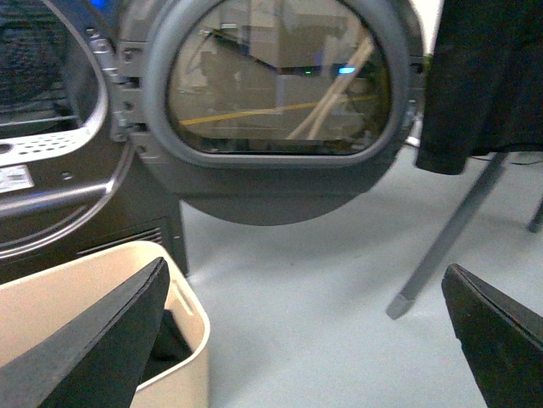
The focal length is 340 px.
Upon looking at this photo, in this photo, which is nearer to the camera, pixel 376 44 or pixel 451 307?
pixel 451 307

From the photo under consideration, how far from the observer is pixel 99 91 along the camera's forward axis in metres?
0.536

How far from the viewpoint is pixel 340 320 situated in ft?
2.496

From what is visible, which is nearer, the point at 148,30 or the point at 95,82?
the point at 148,30

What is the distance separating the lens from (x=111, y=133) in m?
0.557

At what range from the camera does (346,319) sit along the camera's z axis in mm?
767

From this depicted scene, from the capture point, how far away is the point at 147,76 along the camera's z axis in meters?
0.455

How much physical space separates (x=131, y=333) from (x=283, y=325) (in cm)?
69.9

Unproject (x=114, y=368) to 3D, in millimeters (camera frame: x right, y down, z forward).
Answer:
(-35, 35, 74)

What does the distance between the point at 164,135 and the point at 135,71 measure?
9.3 cm

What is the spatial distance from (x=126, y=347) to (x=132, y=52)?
0.465 meters

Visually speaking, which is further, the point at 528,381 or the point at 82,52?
the point at 82,52

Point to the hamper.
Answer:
[191, 326]

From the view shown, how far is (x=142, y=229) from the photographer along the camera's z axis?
662 millimetres

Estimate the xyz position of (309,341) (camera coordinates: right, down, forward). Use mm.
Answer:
(79, 274, 702)

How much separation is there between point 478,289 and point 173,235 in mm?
660

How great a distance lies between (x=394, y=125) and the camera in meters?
0.545

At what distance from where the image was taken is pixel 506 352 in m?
0.077
